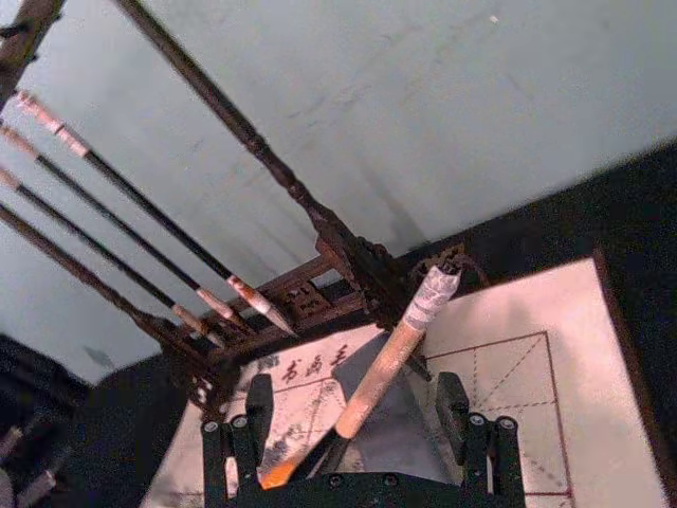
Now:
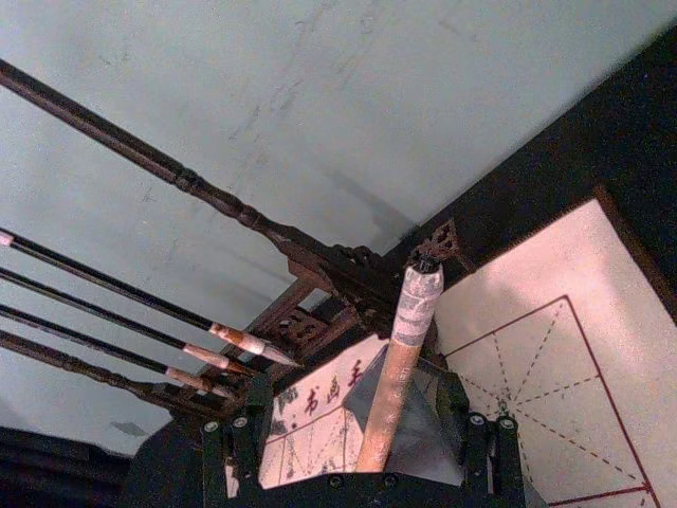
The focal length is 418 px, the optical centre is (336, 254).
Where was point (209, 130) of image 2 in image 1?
[274, 105]
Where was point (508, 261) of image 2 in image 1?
[503, 292]
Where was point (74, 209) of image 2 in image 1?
[126, 138]
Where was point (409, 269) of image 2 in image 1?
[434, 268]
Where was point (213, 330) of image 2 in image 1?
[230, 281]
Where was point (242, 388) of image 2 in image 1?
[233, 342]
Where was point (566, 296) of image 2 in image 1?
[545, 333]
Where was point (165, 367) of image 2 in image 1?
[173, 303]
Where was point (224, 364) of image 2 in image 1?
[228, 315]
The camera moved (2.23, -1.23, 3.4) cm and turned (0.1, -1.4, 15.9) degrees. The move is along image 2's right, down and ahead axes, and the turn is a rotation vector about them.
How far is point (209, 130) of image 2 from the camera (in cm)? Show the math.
In image 1: (274, 105)
Lens distortion: small
Without the rotation = (274, 105) rotated by (-0.1, 1.4, -15.9) degrees = (246, 128)
Parallax in x = 246 - 209 = 37 px
Pixels from centre = 246 - 336 = -90 px
Depth = (focal length * move right - pixels from centre * move ahead) / parallax = (418 * 2.23 - (-90) * 3.4) / 37 = (932.14 - (-306)) / 37 = 1238.14 / 37 = 33.5 cm
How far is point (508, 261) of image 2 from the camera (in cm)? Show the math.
In image 1: (503, 292)
Lens distortion: small
Without the rotation = (503, 292) rotated by (-0.1, 1.4, -15.9) degrees = (519, 244)
Parallax in y = 244 - 261 = -17 px
Pixels from centre = 244 - 254 = -10 px
Depth = (focal length * move down - pixels from centre * move ahead) / parallax = (418 * (-1.23) - (-10) * 3.4) / (-17) = (-514.14 - (-34)) / (-17) = -480.14 / (-17) = 28.2 cm
